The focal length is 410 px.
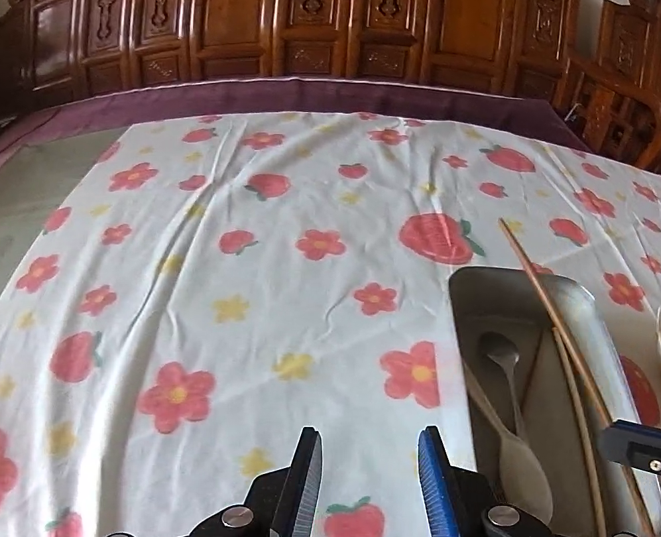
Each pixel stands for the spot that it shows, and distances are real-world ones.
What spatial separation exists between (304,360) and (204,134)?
1.365 ft

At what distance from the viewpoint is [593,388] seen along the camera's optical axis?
0.235 m

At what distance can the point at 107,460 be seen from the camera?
0.219 m

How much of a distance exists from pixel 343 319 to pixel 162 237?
0.206 meters

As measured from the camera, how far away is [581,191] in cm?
49.0

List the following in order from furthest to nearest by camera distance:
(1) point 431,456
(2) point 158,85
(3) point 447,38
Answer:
(2) point 158,85, (3) point 447,38, (1) point 431,456

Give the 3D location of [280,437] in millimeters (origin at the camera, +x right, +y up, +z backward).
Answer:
(-33, -104, -238)

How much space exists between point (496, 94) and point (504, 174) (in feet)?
2.652

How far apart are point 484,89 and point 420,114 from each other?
15.13 inches

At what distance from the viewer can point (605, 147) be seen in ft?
2.774

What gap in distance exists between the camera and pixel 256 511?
0.250 ft

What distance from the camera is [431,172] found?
1.578ft

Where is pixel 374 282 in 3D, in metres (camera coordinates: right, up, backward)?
(0.037, -0.011, -0.340)

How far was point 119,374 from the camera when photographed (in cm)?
26.9

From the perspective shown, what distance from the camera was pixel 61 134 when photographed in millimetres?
920

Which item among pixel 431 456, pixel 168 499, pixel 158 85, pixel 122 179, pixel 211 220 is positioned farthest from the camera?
pixel 158 85

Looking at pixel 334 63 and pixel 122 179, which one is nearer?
pixel 122 179

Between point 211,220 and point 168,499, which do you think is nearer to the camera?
point 168,499

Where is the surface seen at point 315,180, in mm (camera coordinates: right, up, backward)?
(-18, 100, -458)

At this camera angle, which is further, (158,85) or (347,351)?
(158,85)

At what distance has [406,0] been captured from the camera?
101.1 centimetres

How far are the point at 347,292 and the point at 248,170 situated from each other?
229 mm

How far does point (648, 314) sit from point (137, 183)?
60.2cm
